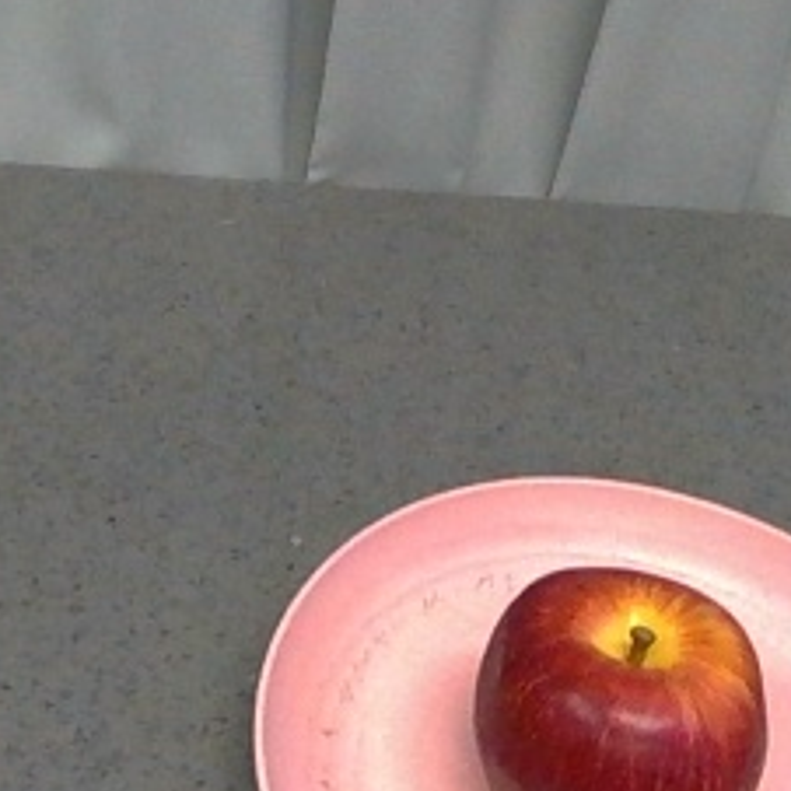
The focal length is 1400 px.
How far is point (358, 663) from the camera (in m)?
0.442
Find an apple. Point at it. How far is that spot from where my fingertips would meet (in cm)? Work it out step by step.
Where the fingertips would meet: at (379, 538), depth ≈ 10.2 cm
Apple: at (617, 684), depth ≈ 36.1 cm
Forward = object depth - fingertip depth = 36.1 - 10.2 = 25.9 cm
Right of the fingertips ≈ 8.8 cm
Down from the fingertips ≈ 8.5 cm
Distance = √(forward² + right² + down²) = √(25.9² + 8.8² + 8.5²) = 28.6 cm
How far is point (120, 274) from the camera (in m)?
0.648
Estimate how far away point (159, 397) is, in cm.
57.4
